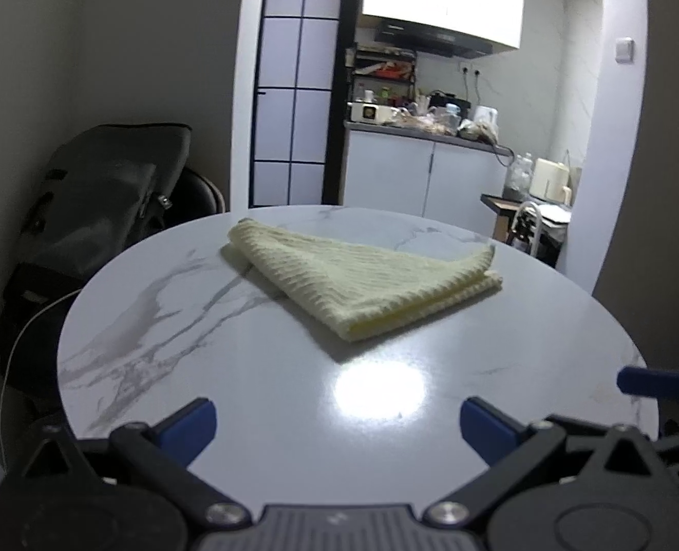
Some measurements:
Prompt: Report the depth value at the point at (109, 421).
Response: ~174 millimeters.

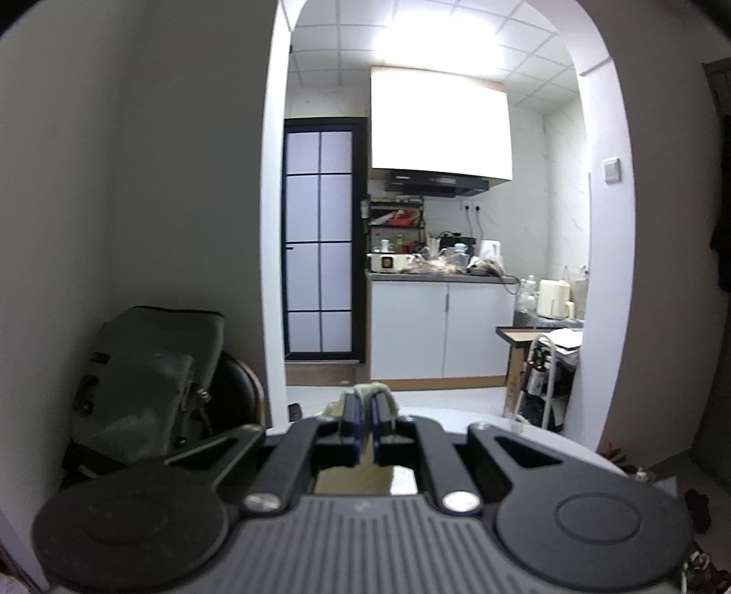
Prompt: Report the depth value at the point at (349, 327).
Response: ~2671 millimeters.

